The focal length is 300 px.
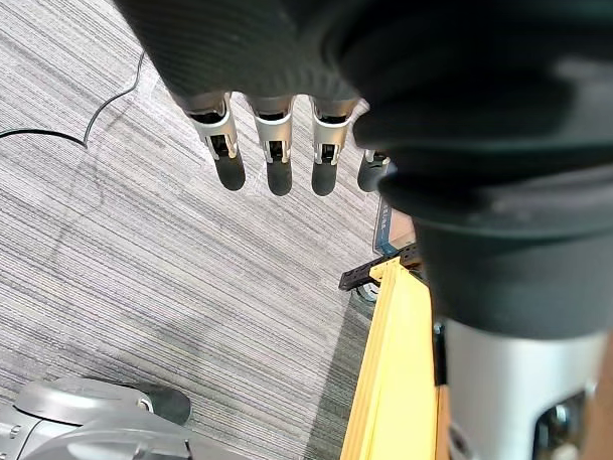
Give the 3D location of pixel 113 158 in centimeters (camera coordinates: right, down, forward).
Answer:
(-37.7, -13.9, 60.6)

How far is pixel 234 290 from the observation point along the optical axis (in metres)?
0.632

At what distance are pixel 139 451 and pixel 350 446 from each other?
0.437 m

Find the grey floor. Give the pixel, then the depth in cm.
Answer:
(100, 251), 53.9 cm

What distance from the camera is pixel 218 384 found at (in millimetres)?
559

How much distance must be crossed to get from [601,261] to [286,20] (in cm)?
6.6

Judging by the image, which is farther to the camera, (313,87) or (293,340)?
(293,340)

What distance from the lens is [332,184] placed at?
0.583 ft

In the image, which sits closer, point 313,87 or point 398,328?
point 313,87

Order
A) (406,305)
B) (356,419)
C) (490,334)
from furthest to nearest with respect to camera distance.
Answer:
(406,305), (356,419), (490,334)

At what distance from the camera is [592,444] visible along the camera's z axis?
35.3 cm

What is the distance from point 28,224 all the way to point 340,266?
2.061 ft

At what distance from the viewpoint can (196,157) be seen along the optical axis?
699 mm

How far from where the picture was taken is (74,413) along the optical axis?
0.221 meters

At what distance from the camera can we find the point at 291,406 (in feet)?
2.002

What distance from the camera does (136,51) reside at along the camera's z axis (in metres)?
0.720

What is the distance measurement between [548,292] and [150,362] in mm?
600

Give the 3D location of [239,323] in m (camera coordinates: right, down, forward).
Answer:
(-0.136, 0.191, 0.614)
